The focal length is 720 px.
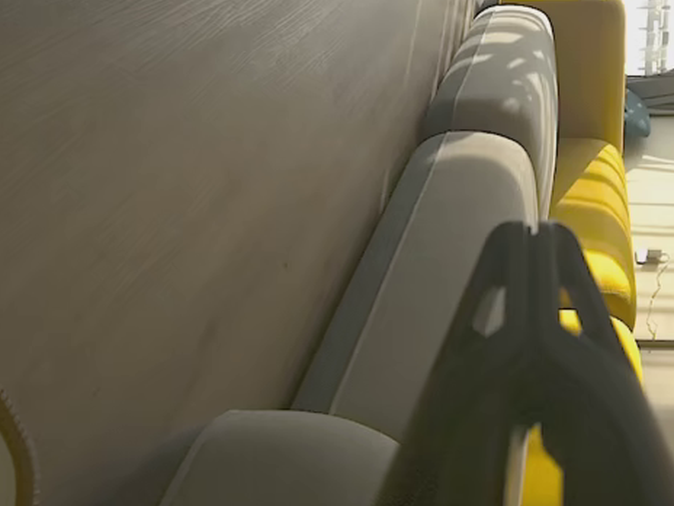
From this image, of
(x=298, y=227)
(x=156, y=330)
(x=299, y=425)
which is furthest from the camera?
(x=298, y=227)

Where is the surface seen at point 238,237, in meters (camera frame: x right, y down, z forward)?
(-0.133, -0.025, 1.105)

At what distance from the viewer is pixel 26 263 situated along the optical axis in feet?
2.406

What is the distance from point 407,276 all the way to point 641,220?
1983 mm

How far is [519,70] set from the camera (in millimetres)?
2136

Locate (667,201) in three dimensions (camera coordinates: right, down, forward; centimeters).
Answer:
(149.0, -21.5, 304.4)

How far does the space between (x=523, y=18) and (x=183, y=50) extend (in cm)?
194.4

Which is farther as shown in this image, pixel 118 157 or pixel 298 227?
pixel 298 227

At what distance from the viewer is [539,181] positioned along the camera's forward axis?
80.02 inches

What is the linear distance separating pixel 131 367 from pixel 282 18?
59.3 centimetres

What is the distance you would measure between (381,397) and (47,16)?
0.689 m

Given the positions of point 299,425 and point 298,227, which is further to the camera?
point 298,227

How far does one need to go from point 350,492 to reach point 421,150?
4.020ft

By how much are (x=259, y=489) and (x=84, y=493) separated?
200mm

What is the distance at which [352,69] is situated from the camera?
149.4cm

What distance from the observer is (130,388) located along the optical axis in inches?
34.96

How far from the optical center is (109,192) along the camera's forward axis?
0.832 metres

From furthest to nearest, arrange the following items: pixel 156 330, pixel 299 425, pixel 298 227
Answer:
pixel 298 227, pixel 156 330, pixel 299 425

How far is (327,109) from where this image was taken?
138.3 centimetres

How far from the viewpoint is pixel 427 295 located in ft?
4.300

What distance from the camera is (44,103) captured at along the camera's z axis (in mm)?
734

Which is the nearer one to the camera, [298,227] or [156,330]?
[156,330]

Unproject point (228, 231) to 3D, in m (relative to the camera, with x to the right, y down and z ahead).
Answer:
(-0.143, -0.032, 1.071)
